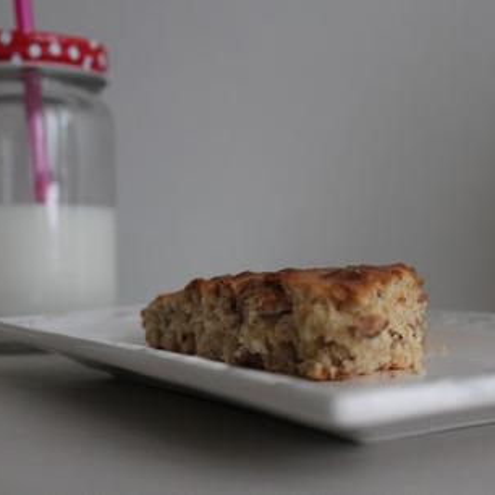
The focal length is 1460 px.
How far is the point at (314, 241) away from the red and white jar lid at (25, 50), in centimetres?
23.2 centimetres.
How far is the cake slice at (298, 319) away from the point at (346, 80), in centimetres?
35.8 centimetres.
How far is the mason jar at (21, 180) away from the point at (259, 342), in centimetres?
20.8 centimetres.
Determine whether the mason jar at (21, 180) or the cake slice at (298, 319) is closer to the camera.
The cake slice.
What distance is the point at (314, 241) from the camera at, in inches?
31.1 inches.
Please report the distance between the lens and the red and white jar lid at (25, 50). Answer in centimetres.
61.2 centimetres.
